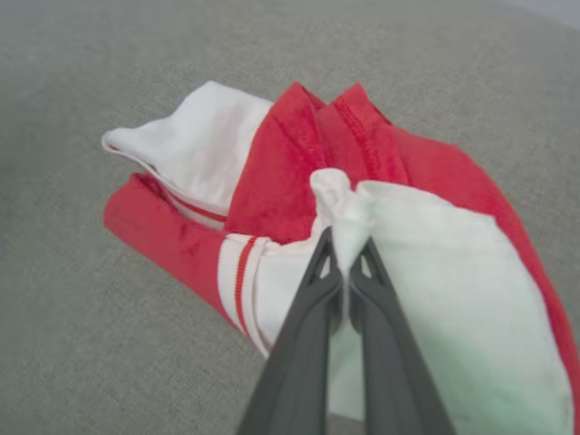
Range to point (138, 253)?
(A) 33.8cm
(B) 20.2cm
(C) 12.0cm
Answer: (B)
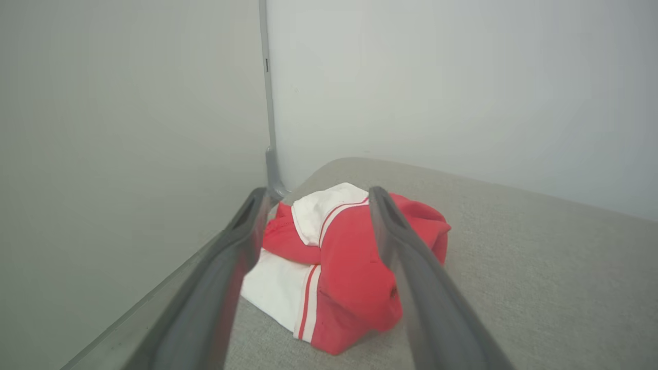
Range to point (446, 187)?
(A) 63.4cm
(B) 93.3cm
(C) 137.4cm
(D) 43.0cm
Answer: (D)
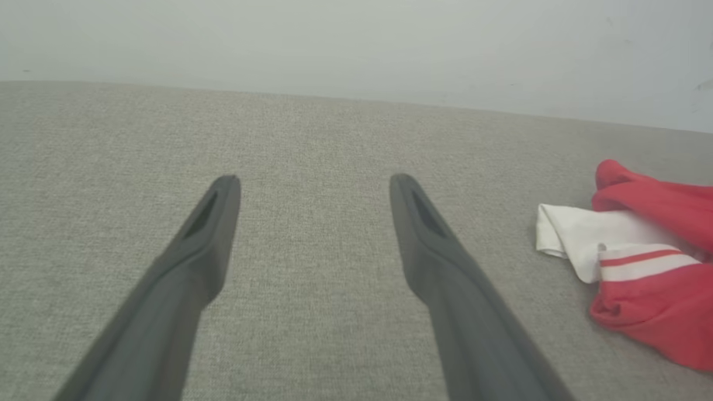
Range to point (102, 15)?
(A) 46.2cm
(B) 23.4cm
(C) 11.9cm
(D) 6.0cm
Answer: (A)
